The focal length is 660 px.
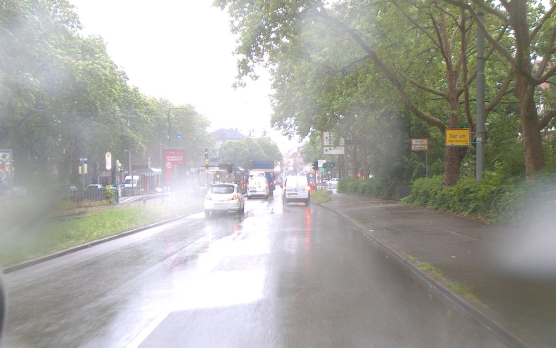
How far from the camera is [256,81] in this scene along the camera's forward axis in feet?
104

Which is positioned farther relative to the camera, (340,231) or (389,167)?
(340,231)

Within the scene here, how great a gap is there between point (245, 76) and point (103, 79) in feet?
124

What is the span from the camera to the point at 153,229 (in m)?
22.4

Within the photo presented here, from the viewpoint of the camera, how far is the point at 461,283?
903 centimetres

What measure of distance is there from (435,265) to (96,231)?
10496mm

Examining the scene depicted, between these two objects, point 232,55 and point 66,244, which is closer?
point 66,244

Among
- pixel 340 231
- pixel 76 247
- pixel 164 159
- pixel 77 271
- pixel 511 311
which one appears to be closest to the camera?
pixel 511 311

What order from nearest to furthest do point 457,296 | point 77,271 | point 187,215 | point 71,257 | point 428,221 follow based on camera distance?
point 457,296 < point 77,271 < point 71,257 < point 428,221 < point 187,215

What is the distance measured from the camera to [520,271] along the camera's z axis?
399 inches

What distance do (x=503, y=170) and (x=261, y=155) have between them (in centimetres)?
5841

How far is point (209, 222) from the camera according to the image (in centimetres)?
3078

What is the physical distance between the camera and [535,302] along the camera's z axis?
7.70 m

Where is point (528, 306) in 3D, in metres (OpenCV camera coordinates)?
(2.88, 1.45, 7.38)

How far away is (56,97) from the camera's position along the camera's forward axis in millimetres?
62337

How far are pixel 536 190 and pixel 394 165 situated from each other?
27769mm

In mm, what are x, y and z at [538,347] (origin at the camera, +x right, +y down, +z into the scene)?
(2323, 1471, 5718)

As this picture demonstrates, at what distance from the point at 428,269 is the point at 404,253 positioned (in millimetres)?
2927

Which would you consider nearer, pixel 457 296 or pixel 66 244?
pixel 457 296

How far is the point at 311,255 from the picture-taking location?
56215mm

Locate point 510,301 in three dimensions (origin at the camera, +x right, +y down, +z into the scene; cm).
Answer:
(279, 146, 775)

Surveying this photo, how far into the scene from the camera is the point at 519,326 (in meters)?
6.54

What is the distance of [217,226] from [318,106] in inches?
680
